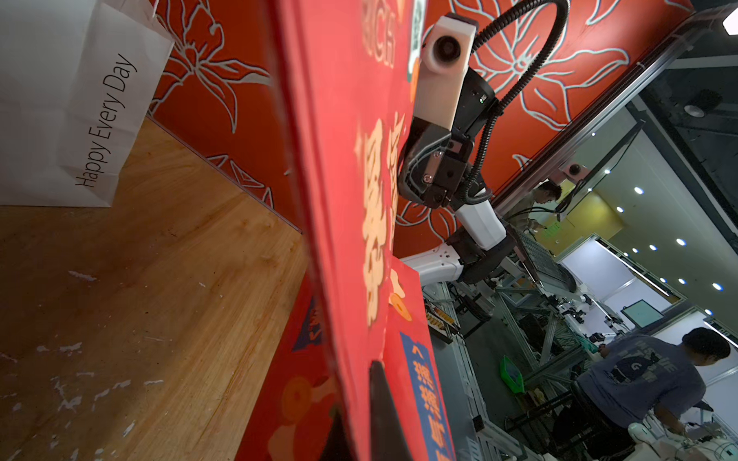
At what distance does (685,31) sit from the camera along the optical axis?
554 millimetres

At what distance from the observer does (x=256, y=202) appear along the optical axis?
2.289ft

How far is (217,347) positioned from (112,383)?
0.117 meters

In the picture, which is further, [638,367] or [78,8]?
[638,367]

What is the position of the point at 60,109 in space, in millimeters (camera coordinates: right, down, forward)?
(-362, -133, 310)

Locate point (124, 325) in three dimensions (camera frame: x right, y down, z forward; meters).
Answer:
(-0.306, 0.111, 0.343)

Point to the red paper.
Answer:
(342, 194)

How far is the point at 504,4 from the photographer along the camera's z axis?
57.2 cm

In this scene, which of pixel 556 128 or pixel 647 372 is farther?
pixel 647 372

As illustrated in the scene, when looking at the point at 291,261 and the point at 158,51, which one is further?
the point at 291,261

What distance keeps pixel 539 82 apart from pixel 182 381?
2.807 ft

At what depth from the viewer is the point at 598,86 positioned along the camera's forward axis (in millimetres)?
630

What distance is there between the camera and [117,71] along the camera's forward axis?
0.319 meters

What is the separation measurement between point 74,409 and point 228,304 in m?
0.202

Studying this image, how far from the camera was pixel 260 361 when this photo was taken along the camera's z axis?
1.426 ft

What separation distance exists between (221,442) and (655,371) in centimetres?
275.3

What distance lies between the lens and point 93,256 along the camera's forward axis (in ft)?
1.206

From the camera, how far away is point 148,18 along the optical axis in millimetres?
352
